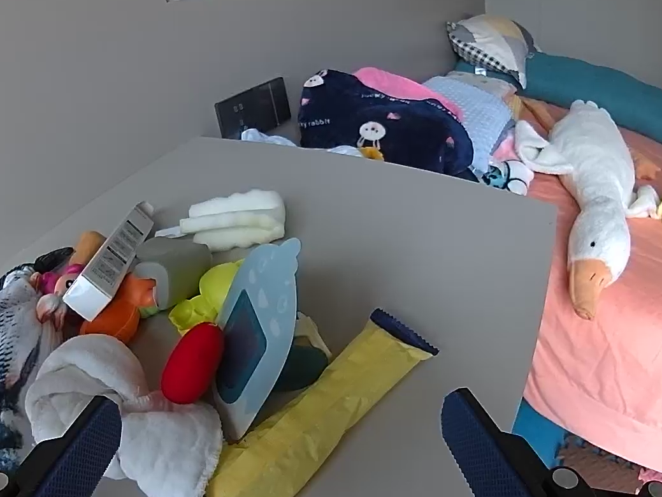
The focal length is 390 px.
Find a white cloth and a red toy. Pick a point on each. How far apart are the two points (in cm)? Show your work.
White cloth: pixel (127, 406), depth: about 17.8 cm
Red toy: pixel (190, 362), depth: about 19.0 cm
Offset in the image plane: about 3.8 cm
Depth offset = 19.0 - 17.8 = 1.2 cm
Straight-line distance = sqrt(offset in the image plane^2 + depth offset^2) = sqrt(3.8^2 + 1.2^2) = 4.0 cm
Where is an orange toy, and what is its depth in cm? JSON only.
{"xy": [114, 311], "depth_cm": 24.8}
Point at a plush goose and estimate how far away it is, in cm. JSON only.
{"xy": [595, 184], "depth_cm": 65.0}
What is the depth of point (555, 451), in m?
0.76
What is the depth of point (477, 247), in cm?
28.0
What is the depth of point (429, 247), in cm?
28.7
